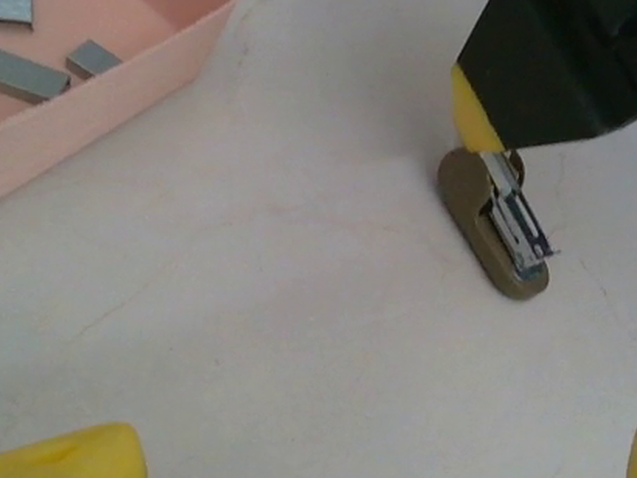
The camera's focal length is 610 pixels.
> Give the depth of the stapler located at (x=502, y=222) relative to the camera. [millimetres] Number only.
236
> How far away does pixel (x=529, y=89) sit from the point where this was shot? [millimetres] Number only.
187
> Give me the depth of pixel (x=361, y=477). [millimetres] Number only.
187
> For this image, determine the depth of pixel (x=86, y=334). [millimetres] Number only.
182
> Along the viewing direction, how far away is pixel (x=76, y=104)? [millimetres] Number only.
175
> Depth reading at pixel (x=438, y=28)? [millimetres] Number only.
315
> Let me know the depth of pixel (x=163, y=253). [millimetres] Number only.
202
> Looking at this photo, what's the depth of pixel (x=633, y=399)? [millimetres] Number only.
237
